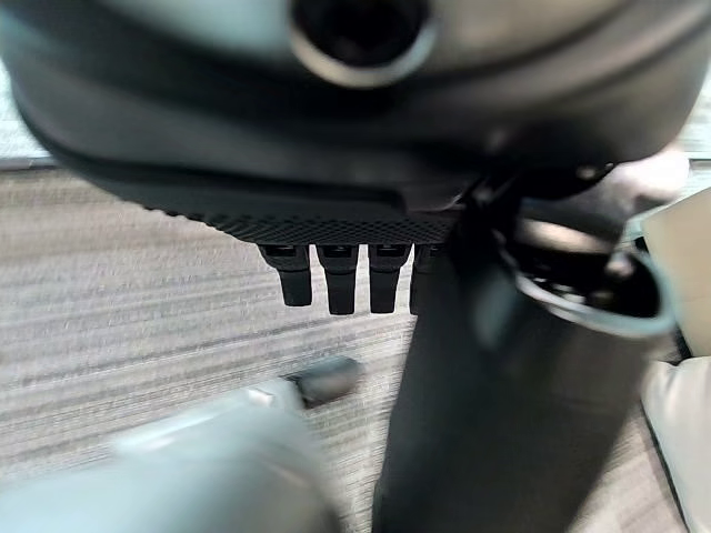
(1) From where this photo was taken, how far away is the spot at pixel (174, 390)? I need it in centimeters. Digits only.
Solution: 49.3
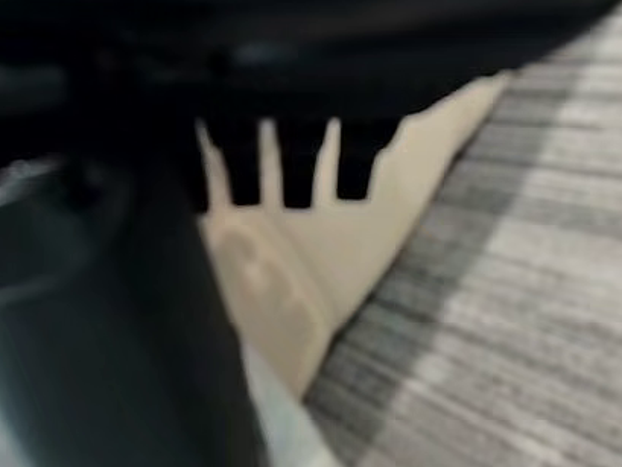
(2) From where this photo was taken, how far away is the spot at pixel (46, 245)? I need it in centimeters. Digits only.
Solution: 5.1
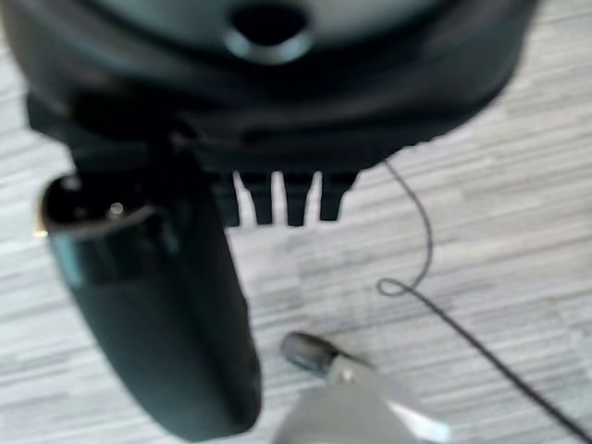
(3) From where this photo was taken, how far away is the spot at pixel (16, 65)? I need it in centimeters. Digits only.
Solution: 4.8
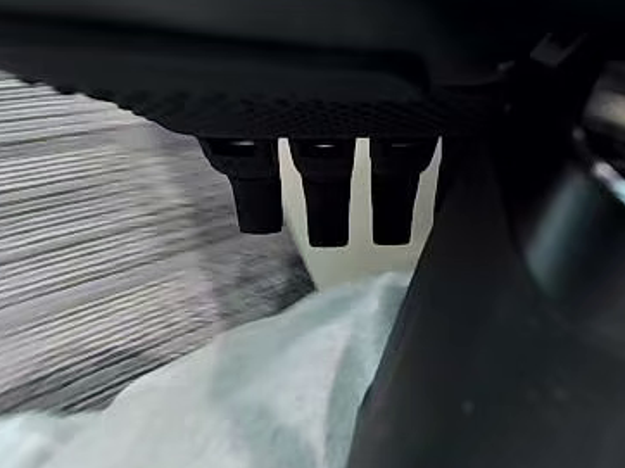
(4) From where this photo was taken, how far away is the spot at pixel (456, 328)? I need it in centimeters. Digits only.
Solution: 6.5
